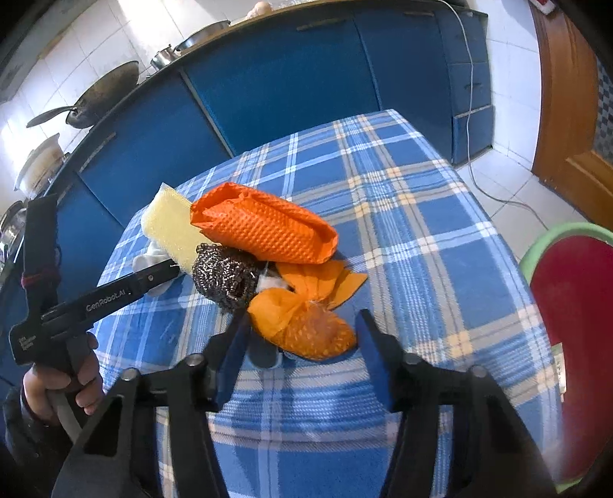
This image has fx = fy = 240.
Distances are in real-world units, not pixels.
Q: Report the point-to-point distance between the spot at (418, 174) and the spot at (153, 151).
A: 573 mm.
Q: Where along the depth axis is the spot at (289, 108), counting from the camera?
A: 521 mm.
Q: Give me the difference in range between the spot at (204, 312) and the spot at (268, 315), the first being farther.
A: 65 mm.
Q: Does the camera see the spot at (153, 151) from a shorter distance than the spot at (426, 376)?
A: No.
Q: Find the real distance, not the image one, between the spot at (219, 373) and the spot at (204, 312).
A: 114 mm.
